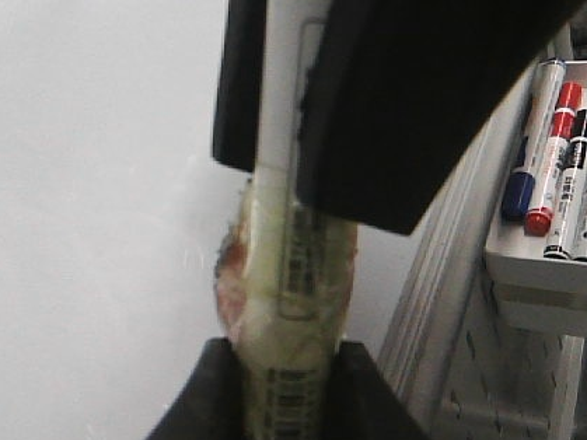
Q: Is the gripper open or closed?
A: The gripper looks closed around an object.
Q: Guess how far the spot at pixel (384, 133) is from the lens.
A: 93 millimeters.
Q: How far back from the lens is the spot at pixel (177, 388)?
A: 179 millimeters.
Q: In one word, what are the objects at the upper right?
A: Markers
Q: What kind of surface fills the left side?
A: A plain, smooth whitish surface
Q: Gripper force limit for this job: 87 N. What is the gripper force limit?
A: The gripper force limit is 87 N.
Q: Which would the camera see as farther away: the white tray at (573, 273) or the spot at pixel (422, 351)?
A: The white tray at (573, 273).
